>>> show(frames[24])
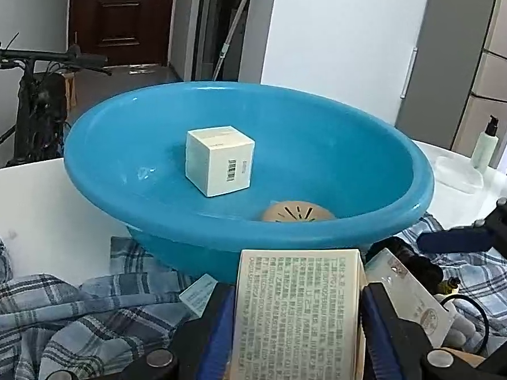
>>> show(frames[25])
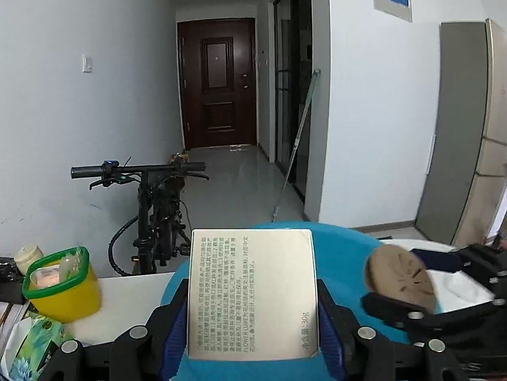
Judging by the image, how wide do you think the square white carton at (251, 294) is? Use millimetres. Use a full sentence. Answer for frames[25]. A grasp on the square white carton at (251, 294) requires a jaw opening of about 54 millimeters.
